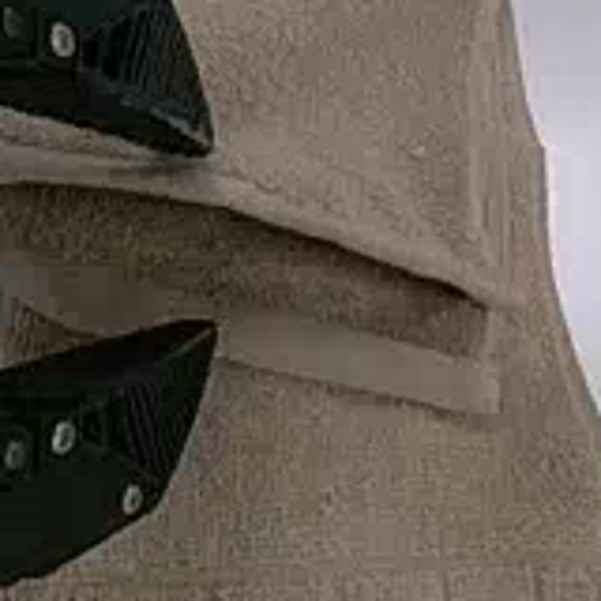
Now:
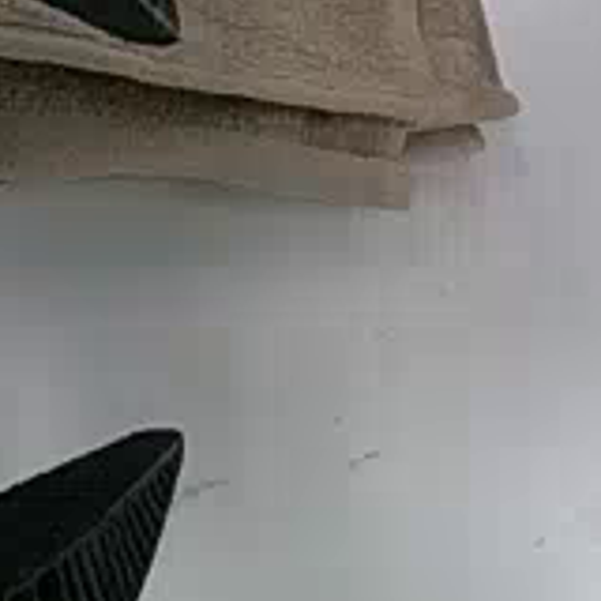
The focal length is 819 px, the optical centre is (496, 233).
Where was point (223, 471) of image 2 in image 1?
out of view
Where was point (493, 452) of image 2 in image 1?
out of view
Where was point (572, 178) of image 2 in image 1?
out of view
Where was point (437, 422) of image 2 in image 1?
out of view
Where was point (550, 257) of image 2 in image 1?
out of view
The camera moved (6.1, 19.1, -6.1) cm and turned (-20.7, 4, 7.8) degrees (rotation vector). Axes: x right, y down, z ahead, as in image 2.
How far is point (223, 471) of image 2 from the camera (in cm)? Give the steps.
Match in image 1: out of view, so can't triangulate
Depth ≈ 22.7 cm
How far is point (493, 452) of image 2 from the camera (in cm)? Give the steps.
Match in image 1: out of view, so can't triangulate
Depth ≈ 26.6 cm
